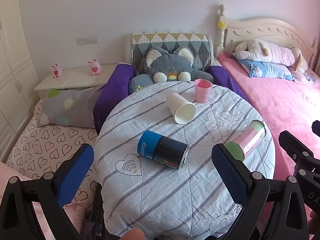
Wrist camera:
- the upright pink cup at pixel (202, 90) width (real): 5.5 cm
- the grey plush cat at pixel (170, 65) vs the upright pink cup at pixel (202, 90) nearer: the upright pink cup
- the white paper cup at pixel (181, 109) / the round worktop at pixel (178, 193) distance: 24.4 cm
